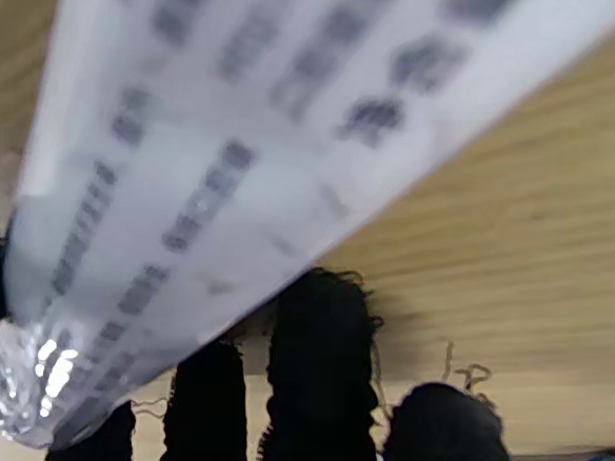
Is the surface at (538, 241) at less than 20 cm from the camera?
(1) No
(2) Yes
(2) Yes
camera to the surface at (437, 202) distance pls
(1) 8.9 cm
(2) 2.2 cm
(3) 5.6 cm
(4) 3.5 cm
(1) 8.9 cm
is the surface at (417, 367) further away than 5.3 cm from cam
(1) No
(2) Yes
(2) Yes
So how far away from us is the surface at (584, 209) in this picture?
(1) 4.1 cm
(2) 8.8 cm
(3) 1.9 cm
(2) 8.8 cm
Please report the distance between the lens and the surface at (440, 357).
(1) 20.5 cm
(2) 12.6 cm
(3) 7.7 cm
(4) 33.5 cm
(2) 12.6 cm
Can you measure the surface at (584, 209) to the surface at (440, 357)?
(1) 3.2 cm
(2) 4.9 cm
(2) 4.9 cm
